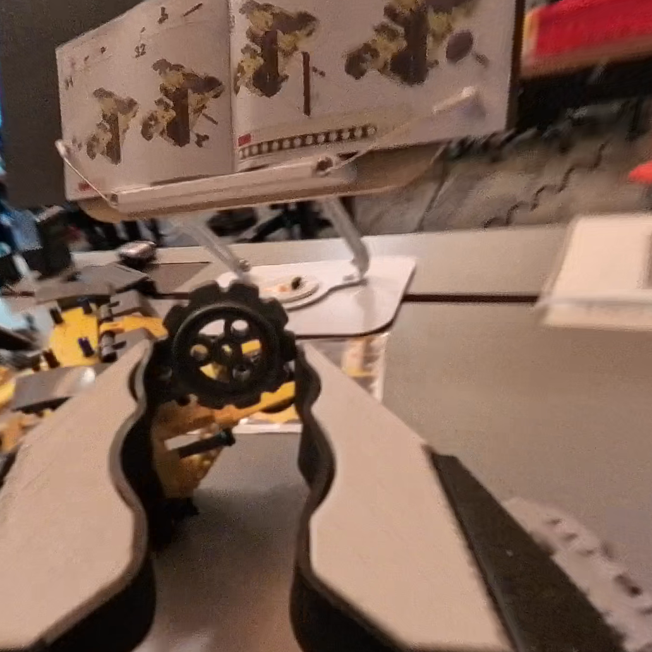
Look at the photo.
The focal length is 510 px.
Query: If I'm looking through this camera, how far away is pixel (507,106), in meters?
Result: 0.335
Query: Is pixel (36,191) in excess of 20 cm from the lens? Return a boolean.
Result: True
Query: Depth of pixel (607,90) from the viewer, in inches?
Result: 61.1
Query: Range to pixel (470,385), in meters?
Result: 0.356
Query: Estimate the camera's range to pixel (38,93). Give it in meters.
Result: 0.466
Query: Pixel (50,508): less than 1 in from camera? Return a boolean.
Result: False
